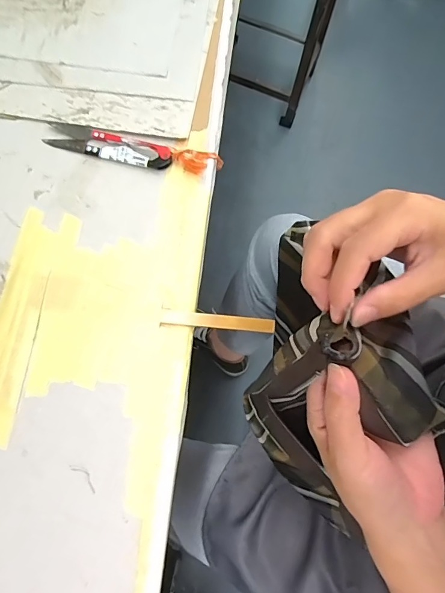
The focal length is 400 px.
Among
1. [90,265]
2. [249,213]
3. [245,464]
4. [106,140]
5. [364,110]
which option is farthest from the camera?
[364,110]

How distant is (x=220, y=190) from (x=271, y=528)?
0.94m

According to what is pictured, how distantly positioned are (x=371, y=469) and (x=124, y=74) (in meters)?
0.36

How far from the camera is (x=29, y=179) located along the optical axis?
31.7cm

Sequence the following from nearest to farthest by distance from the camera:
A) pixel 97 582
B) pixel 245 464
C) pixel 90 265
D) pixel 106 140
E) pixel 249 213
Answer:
pixel 97 582, pixel 90 265, pixel 106 140, pixel 245 464, pixel 249 213

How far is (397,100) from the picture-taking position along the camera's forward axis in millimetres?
1384

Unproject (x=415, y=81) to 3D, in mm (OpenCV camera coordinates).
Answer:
(660, -736, 1381)

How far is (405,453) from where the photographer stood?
0.834 feet

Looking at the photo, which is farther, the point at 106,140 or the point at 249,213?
the point at 249,213

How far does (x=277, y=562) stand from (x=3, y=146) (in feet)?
1.49

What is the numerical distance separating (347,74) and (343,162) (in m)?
0.32

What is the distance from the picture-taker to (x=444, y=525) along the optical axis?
0.24m

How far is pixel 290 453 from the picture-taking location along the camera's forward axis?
1.177 ft

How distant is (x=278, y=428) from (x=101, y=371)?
17.1cm

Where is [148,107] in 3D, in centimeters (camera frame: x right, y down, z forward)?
(-6.3, -16.2, 34.5)

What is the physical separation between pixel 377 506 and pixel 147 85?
1.188 feet

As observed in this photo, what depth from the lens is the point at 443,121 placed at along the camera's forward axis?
136.3cm

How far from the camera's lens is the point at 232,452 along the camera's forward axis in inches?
19.53

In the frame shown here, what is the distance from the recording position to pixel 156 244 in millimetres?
305

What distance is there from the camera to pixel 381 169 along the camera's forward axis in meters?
1.34

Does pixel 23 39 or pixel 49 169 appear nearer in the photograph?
pixel 49 169

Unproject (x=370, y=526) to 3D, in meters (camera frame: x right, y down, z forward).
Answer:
(0.089, 0.138, 0.242)

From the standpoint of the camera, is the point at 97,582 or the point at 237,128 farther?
the point at 237,128
